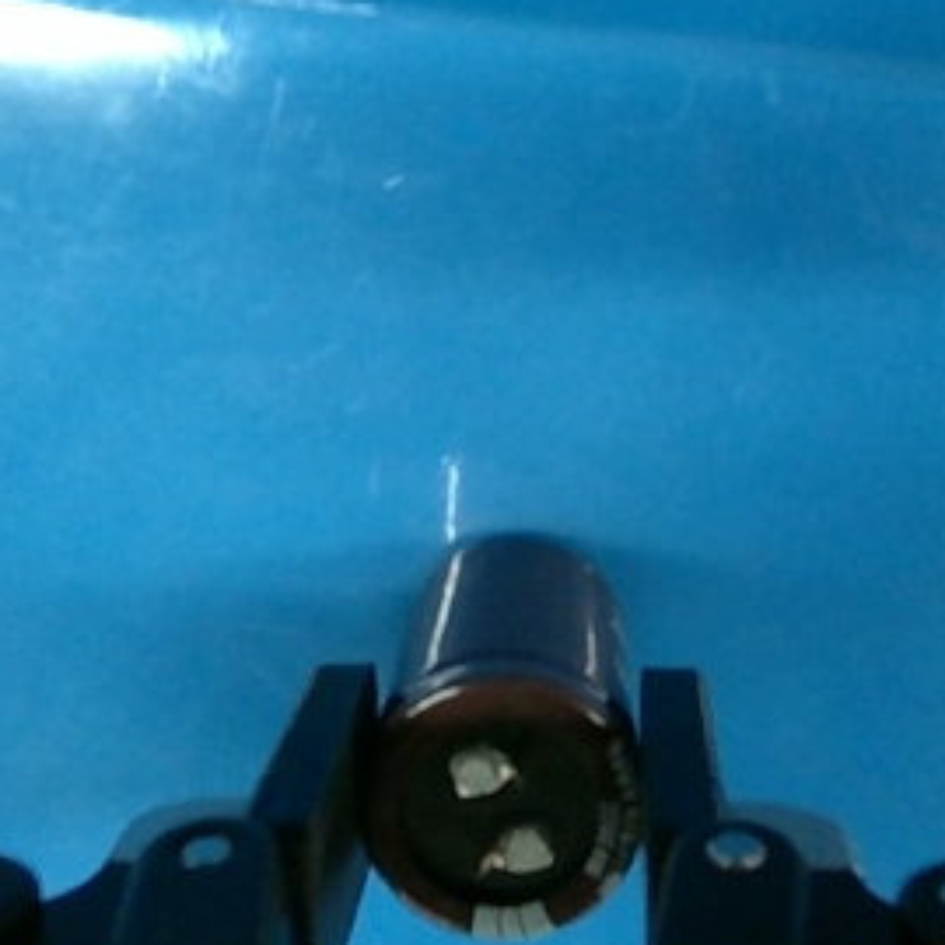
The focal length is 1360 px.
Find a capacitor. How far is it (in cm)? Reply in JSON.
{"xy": [502, 778], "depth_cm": 14.2}
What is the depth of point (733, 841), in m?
0.119
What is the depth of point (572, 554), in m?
0.183
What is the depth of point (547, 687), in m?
0.142
